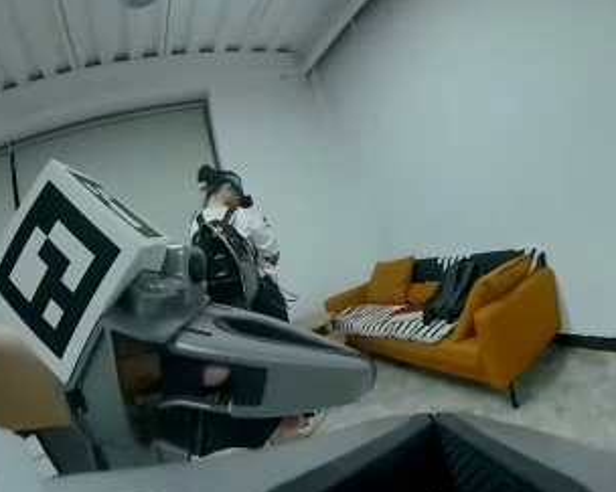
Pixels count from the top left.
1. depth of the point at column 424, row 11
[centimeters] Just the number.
165
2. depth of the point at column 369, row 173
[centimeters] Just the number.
257
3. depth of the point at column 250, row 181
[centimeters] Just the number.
278
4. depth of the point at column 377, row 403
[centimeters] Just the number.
166
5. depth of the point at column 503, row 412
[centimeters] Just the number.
107
